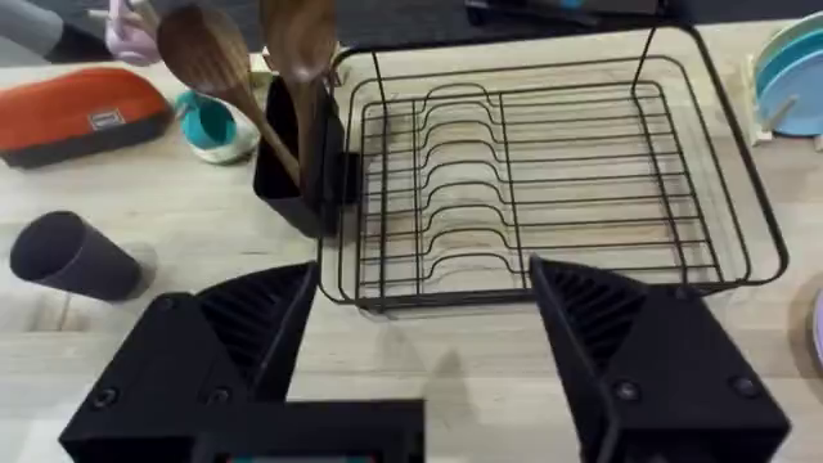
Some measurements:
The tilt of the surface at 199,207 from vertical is 90 degrees.
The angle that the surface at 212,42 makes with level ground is 56 degrees.
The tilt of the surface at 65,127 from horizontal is 72 degrees.
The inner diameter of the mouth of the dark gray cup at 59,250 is 6.7 centimeters.
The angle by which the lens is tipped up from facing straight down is 26 degrees.
